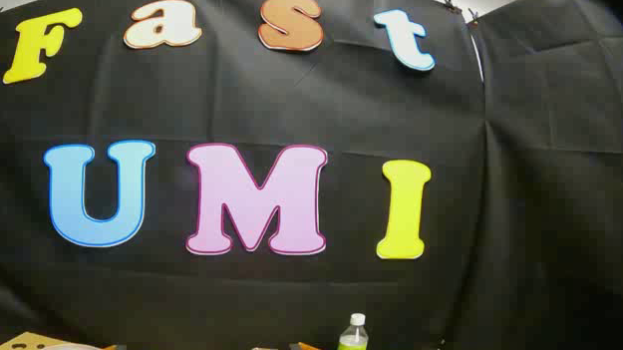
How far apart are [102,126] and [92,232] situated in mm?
335

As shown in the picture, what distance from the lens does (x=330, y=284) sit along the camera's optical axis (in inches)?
32.61

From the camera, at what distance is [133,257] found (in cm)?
71.2

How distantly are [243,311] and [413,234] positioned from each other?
534 mm

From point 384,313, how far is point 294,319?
272 mm

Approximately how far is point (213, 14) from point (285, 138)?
1.611ft

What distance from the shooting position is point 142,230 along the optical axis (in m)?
0.73

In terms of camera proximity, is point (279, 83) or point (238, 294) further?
point (279, 83)

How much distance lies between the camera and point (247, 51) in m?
0.85

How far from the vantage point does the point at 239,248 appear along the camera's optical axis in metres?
0.78

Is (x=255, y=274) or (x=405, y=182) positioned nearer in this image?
(x=255, y=274)

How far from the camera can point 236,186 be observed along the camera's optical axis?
0.80 meters

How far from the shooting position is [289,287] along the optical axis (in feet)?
2.62

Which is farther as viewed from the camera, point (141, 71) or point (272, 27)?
point (272, 27)

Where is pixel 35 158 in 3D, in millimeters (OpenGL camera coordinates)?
(-749, 87, -673)

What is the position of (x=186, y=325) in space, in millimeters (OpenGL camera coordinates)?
(-308, -451, -721)

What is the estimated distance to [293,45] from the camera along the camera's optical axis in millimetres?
888

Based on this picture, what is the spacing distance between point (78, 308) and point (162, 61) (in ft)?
2.76

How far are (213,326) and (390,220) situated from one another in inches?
22.82

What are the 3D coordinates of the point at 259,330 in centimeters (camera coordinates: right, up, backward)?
(-11.7, -46.8, -76.6)

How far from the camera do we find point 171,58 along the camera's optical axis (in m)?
0.80
